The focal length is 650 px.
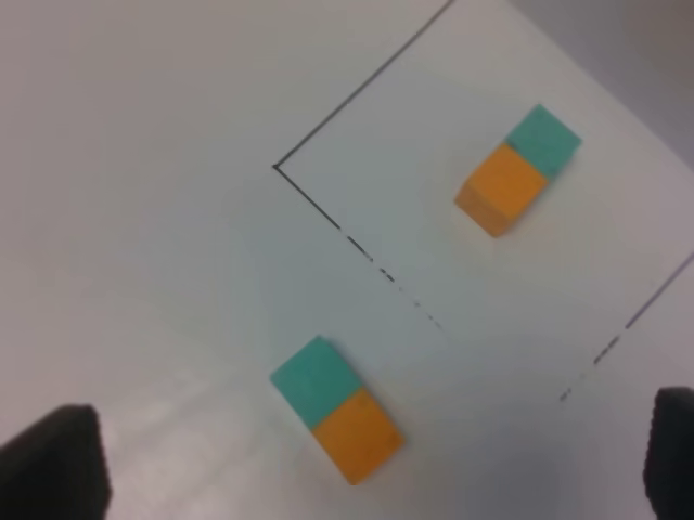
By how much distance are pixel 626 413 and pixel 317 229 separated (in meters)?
0.240

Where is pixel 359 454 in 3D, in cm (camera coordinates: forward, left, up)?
(38.2, -0.9, -11.1)

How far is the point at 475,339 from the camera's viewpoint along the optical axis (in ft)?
1.450

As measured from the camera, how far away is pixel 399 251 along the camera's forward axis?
45.4cm

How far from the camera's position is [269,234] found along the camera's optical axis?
0.450m

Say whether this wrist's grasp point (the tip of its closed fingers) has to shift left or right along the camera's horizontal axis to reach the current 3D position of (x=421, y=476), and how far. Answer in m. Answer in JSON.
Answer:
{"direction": "right", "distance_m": 0.044}

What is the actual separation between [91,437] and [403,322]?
1.105ft

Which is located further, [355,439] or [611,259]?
[611,259]

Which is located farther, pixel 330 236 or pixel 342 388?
pixel 330 236

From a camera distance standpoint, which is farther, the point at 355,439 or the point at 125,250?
the point at 125,250

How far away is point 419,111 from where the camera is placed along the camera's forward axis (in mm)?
484

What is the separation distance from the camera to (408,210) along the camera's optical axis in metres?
0.463

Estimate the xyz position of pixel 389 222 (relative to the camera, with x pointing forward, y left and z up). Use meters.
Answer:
(0.459, -0.032, 0.029)

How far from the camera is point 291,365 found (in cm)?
38.9

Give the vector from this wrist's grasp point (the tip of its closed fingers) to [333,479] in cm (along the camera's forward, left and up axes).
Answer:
(29.1, 1.2, -10.4)

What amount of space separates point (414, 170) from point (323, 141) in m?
0.069

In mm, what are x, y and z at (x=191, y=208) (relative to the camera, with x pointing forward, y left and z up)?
(450, 105, 38)

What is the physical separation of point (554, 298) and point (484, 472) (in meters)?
0.128

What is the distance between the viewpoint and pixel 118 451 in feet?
1.324

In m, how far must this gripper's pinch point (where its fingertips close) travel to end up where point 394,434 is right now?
0.278

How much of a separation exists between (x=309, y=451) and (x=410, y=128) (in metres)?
0.238

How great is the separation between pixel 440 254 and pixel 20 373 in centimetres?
28.3

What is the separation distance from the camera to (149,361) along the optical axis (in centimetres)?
42.0

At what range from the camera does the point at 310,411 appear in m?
0.384

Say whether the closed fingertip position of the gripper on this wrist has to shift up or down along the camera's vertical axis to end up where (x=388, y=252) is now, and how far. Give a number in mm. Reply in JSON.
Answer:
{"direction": "up", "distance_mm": 38}
